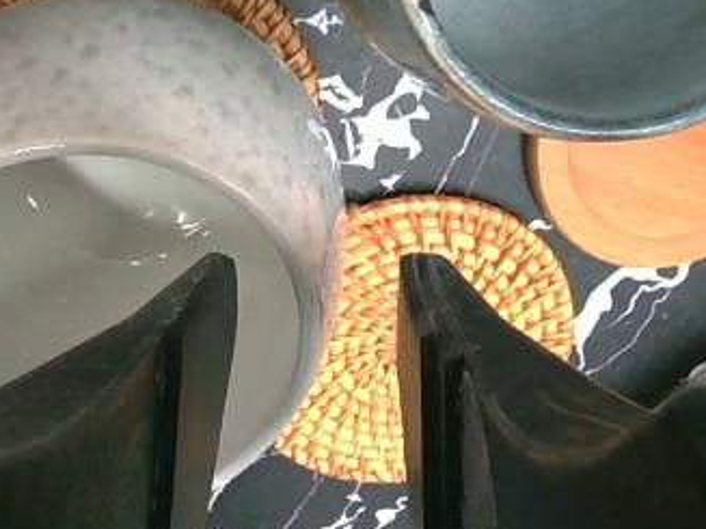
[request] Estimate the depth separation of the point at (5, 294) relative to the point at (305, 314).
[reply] Approx. 34mm
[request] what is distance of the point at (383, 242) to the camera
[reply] Approx. 246mm
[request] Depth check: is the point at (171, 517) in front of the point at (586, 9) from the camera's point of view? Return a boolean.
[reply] True
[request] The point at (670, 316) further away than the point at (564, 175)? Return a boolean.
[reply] True
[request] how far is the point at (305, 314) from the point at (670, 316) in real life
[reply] Approx. 175mm
